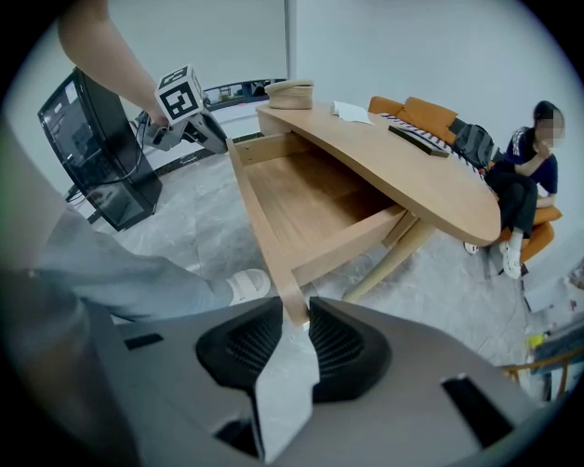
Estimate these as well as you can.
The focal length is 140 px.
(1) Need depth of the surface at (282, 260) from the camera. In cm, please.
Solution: 11.7cm
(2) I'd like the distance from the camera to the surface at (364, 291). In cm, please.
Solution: 37.6cm
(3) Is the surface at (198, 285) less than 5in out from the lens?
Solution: No
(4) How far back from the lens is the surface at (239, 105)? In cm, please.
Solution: 113.4cm
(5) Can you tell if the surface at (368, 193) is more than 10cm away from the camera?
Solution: Yes
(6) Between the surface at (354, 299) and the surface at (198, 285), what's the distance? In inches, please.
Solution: 19.1in
